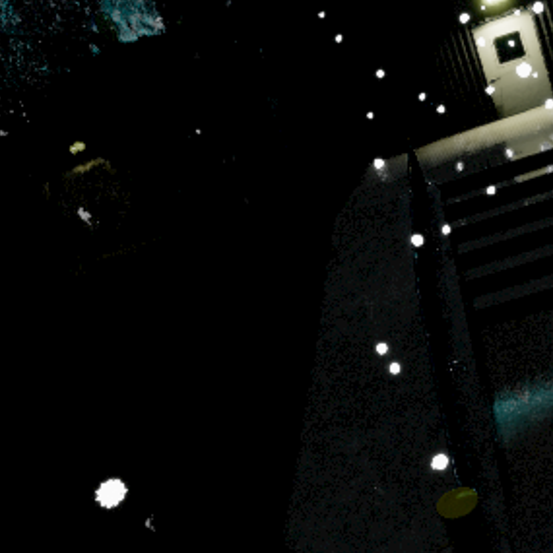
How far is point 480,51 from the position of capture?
48.4ft

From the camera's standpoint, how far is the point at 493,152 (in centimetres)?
1071

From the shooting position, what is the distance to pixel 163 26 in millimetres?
10496

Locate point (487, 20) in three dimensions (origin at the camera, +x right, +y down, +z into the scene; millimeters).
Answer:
(5343, -6499, 14423)

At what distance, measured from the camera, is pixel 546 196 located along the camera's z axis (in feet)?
28.0

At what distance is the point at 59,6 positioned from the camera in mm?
7758

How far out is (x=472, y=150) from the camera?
11880 mm

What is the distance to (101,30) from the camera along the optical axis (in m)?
7.56

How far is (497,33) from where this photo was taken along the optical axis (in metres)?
14.5

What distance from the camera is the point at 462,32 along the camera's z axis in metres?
14.7

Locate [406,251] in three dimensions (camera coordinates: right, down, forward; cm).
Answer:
(182, -38, 831)
